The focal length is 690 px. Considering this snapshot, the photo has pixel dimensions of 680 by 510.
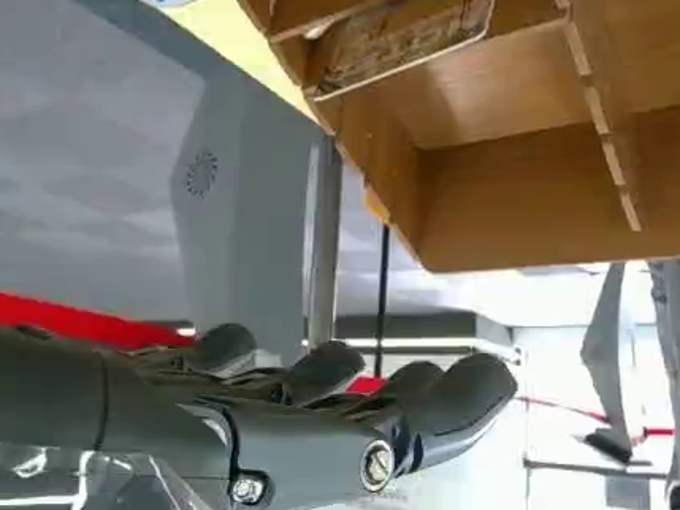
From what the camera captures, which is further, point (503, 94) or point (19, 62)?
point (19, 62)

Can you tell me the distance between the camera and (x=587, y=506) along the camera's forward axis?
5.413 metres

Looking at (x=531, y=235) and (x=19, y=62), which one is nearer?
(x=531, y=235)

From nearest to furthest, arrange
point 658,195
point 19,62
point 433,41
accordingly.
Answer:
point 433,41, point 658,195, point 19,62

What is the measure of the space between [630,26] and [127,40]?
5.795ft

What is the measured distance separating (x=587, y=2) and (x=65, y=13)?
173.5cm

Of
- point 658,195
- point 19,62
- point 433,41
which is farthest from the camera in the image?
point 19,62

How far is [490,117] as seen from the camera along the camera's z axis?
0.302 meters

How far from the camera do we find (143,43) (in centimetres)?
181.0

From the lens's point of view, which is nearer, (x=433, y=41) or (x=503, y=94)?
(x=433, y=41)

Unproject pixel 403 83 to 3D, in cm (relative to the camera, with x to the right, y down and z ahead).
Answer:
(2.7, -7.5, 29.5)

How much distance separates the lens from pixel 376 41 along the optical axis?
198 millimetres

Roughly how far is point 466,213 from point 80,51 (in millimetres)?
1821

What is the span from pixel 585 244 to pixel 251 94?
1093 millimetres

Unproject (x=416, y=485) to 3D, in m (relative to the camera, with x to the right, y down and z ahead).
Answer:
(0.581, 1.781, 5.436)

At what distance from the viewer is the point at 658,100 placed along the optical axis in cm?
27.5

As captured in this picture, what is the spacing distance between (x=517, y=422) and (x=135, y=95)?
4.577 metres

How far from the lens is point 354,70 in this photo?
0.636ft

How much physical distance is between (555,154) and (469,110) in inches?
1.62

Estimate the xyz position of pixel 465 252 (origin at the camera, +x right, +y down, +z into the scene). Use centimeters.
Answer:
(5.5, -0.1, 30.8)

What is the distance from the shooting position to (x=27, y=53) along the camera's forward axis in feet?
6.169

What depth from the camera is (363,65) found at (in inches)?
7.57

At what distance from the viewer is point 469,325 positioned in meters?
5.709
